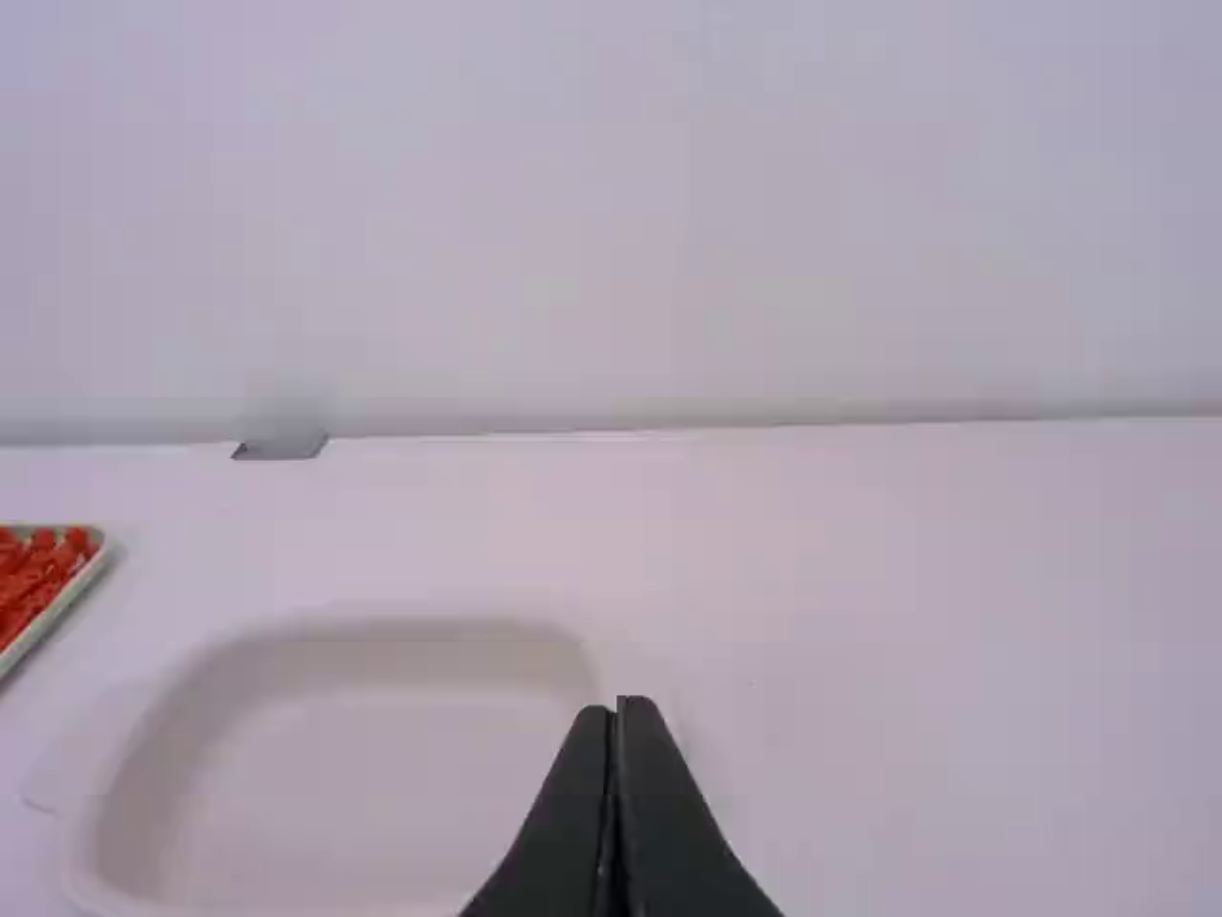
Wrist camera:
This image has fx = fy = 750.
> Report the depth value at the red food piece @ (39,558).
Around 42.8 cm.
